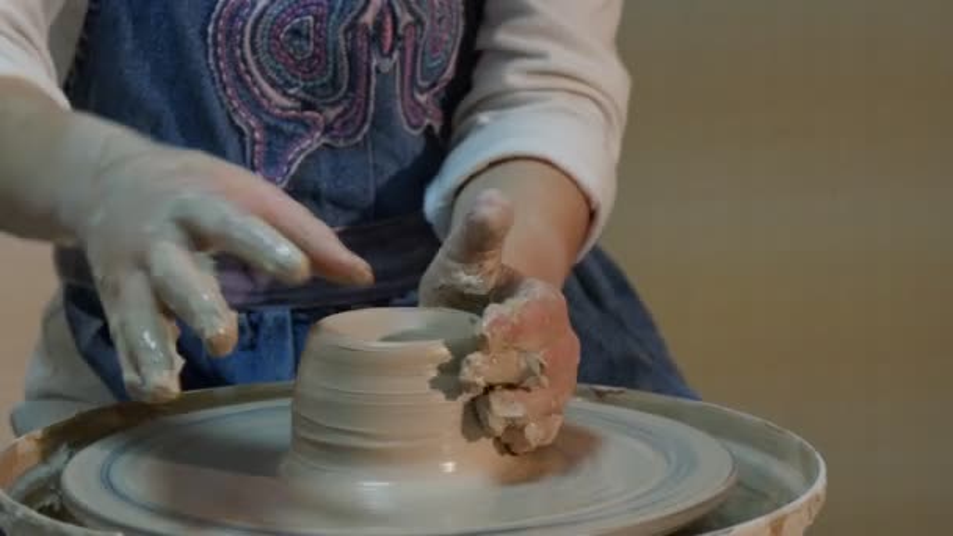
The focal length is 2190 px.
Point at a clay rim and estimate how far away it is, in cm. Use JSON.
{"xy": [398, 317], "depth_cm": 106.9}
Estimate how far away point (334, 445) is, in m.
1.030
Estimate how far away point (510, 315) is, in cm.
104.7
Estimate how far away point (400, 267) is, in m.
1.369
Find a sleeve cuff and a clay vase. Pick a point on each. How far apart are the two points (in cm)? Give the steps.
Sleeve cuff: pixel (536, 144), depth ≈ 140.2 cm
Clay vase: pixel (387, 411), depth ≈ 102.0 cm
Difference in the image plane ≈ 16.6 cm
Depth difference = 140.2 − 102.0 = 38.2 cm
Distance = √(difference in the image plane² + depth difference²) = √(16.6² + 38.2²) = 41.7 cm
